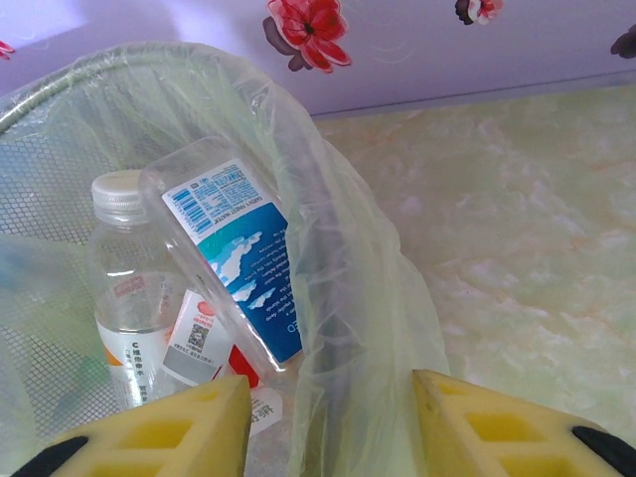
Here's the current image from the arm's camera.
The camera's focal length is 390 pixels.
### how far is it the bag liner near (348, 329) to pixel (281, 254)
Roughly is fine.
0.09 m

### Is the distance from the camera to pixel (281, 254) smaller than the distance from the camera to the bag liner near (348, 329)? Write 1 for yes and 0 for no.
0

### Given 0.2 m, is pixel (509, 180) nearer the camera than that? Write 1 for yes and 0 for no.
0

